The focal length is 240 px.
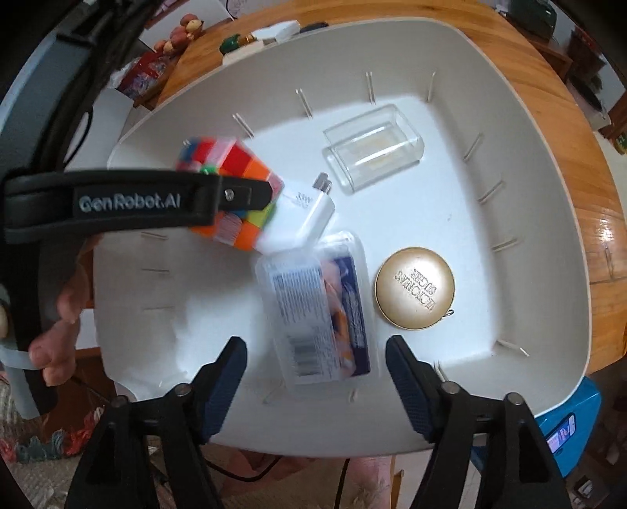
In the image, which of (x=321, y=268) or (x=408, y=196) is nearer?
(x=321, y=268)

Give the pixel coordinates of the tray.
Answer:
(529, 196)

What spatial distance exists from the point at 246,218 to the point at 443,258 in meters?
0.13

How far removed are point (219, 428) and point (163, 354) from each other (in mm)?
164

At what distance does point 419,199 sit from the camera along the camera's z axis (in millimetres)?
157

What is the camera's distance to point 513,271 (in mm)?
119

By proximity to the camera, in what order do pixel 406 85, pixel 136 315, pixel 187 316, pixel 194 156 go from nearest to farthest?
pixel 194 156
pixel 406 85
pixel 136 315
pixel 187 316

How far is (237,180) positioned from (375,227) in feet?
0.33

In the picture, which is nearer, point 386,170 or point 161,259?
point 386,170

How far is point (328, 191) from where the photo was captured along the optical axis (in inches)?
6.89

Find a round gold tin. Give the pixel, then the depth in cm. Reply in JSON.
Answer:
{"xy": [415, 292], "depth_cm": 13.9}

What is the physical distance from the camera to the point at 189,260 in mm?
206

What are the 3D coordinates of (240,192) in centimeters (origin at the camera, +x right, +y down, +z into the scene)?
(-3.6, -4.0, 10.5)

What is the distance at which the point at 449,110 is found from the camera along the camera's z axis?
0.14 meters

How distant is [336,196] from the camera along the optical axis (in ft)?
0.57

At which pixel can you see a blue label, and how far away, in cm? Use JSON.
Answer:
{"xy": [356, 307], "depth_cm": 11.9}

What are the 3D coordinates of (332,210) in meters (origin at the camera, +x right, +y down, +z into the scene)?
(0.010, -0.046, 0.164)

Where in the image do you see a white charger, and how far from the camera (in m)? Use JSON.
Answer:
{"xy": [302, 219], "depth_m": 0.151}

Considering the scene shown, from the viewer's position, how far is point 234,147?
0.361 ft

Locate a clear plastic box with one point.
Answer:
(372,151)

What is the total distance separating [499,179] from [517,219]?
3.0cm

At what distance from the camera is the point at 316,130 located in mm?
181
